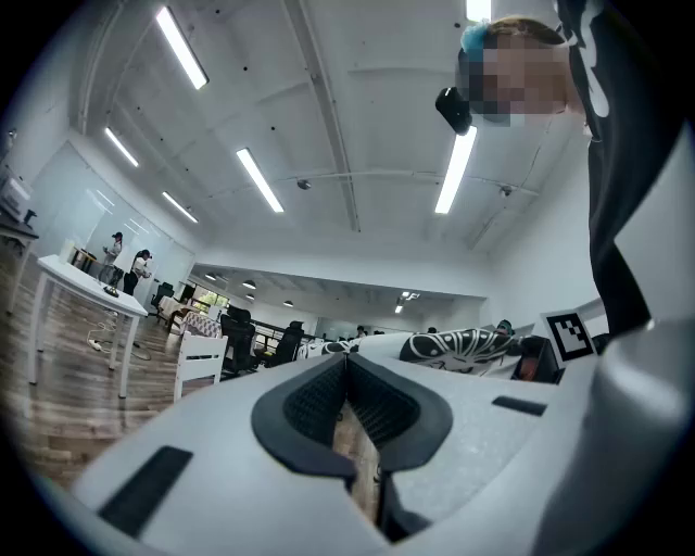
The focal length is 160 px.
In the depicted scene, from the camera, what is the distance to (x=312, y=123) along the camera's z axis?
187.3cm

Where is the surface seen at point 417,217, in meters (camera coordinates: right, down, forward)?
(1.458, -1.137, 3.037)

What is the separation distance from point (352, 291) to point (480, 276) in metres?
4.02

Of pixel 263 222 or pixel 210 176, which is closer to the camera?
pixel 210 176

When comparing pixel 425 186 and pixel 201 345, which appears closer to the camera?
pixel 201 345

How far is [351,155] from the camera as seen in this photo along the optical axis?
7.193 feet

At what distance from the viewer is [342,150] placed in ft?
6.61

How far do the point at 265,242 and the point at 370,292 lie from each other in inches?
147.77

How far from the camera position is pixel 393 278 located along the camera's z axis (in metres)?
3.11

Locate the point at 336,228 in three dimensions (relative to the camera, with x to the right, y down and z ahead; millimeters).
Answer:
(-214, -1096, 3839)

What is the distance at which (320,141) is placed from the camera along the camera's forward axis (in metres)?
2.13

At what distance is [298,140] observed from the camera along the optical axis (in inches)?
85.04

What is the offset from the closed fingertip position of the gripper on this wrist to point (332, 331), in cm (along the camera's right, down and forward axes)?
(-43.8, 198.5, 546.5)

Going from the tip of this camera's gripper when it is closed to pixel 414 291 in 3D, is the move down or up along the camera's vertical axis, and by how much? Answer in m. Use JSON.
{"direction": "down", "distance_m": 0.287}

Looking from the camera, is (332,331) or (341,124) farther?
(332,331)

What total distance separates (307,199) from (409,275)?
264.4 centimetres

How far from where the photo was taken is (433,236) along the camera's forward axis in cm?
302.3

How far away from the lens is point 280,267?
3688 mm

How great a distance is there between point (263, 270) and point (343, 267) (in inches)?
79.09

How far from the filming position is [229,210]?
397.0 cm

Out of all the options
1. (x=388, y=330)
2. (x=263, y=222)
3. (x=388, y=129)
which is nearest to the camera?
(x=388, y=129)

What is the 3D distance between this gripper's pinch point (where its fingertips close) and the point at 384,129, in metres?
2.65

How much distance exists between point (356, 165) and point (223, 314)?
290.3cm

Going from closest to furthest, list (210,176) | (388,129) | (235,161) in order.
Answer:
(388,129)
(235,161)
(210,176)

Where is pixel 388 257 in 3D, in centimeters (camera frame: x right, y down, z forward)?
(89.0, -33.6, 329.7)

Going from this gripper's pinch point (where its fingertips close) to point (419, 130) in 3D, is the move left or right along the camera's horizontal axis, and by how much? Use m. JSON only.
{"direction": "right", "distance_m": 0.990}

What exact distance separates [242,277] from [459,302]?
736.5cm
